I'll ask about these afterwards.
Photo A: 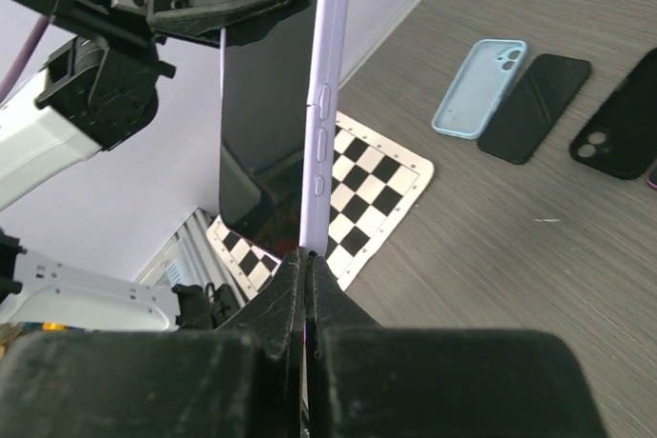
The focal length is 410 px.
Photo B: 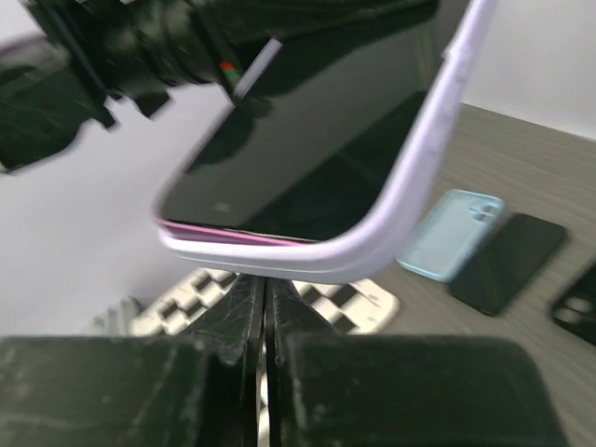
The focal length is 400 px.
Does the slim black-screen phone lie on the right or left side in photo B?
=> Right
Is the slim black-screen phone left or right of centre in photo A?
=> Right
